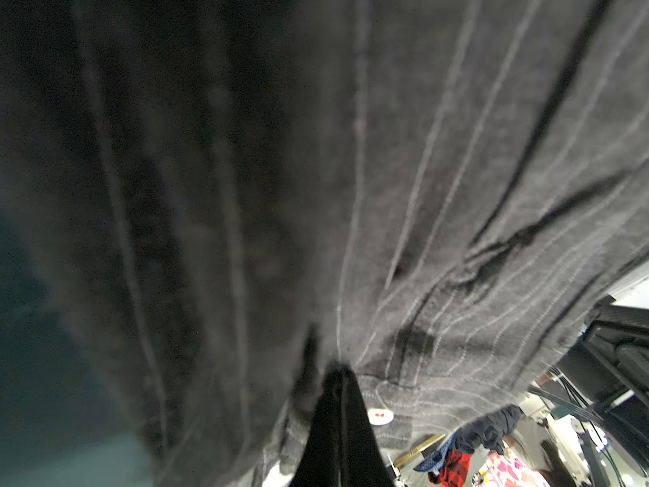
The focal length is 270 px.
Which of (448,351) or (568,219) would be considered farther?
(448,351)

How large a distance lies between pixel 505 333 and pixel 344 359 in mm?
67

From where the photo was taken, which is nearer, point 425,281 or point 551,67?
point 551,67

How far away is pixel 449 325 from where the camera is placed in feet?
0.319

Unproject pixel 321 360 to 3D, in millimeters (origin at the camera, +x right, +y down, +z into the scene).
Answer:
(-1, 38, 95)

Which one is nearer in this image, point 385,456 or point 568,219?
point 568,219

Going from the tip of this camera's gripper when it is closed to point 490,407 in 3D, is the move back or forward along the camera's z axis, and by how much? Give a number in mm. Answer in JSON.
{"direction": "forward", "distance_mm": 40}

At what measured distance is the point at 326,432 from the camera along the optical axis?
0.235ft

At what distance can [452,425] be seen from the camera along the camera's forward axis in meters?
0.138

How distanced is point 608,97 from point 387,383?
0.341 ft

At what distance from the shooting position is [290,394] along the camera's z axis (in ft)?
0.337

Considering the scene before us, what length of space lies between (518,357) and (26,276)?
0.159 metres

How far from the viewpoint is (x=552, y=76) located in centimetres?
4.4

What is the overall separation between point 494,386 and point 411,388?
1.78 inches

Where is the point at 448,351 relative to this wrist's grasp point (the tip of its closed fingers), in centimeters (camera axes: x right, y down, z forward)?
(4.4, -0.9, 1.1)

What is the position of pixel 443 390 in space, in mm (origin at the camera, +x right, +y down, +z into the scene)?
(53, 61, 119)

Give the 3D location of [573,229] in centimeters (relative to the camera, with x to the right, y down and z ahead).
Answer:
(6.9, -0.4, 7.1)

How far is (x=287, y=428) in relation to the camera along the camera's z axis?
0.371 feet

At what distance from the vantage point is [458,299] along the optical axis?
0.295ft

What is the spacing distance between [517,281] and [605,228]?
2.8 centimetres

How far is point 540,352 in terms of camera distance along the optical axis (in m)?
0.118

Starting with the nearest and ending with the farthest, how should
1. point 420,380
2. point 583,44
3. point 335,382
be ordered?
1. point 583,44
2. point 335,382
3. point 420,380

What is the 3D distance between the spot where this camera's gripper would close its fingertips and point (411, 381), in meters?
0.035

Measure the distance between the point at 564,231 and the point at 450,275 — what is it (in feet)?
0.105

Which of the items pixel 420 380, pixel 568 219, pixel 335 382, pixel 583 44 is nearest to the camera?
pixel 583 44

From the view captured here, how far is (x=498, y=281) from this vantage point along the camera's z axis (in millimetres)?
82

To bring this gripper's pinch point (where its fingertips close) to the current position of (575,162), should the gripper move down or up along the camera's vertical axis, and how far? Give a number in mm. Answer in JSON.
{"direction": "up", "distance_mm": 65}
